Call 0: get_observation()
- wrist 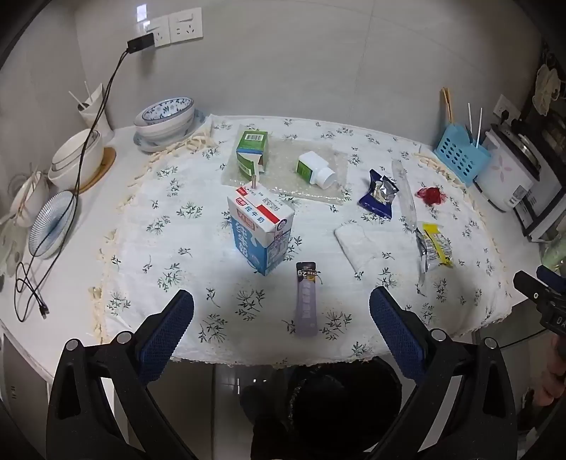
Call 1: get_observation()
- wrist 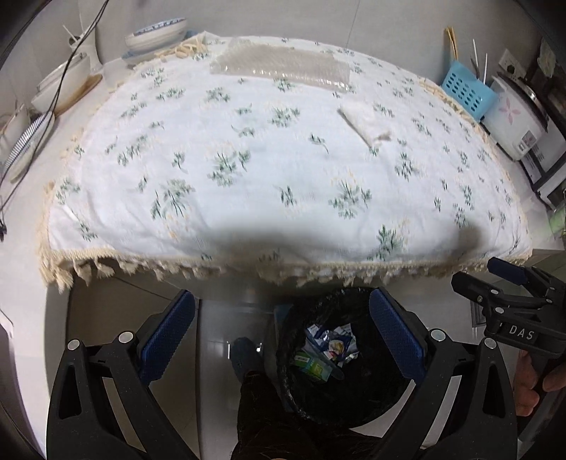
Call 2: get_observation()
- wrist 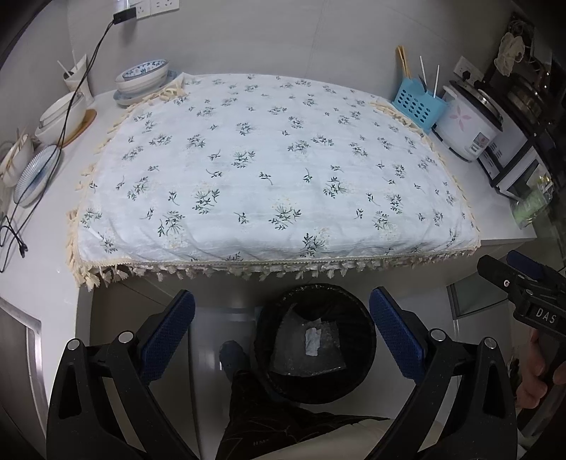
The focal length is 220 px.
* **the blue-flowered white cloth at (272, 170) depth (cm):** 34
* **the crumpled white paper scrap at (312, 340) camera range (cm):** 54
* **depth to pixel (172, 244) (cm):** 26
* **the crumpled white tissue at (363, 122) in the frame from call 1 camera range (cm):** 22
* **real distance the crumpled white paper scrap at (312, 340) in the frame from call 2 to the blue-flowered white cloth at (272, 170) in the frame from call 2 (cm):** 45
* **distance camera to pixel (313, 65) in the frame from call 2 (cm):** 51
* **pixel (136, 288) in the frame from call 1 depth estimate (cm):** 35
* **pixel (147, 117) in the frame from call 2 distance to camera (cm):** 38
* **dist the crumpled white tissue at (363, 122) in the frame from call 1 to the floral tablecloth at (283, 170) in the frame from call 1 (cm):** 12
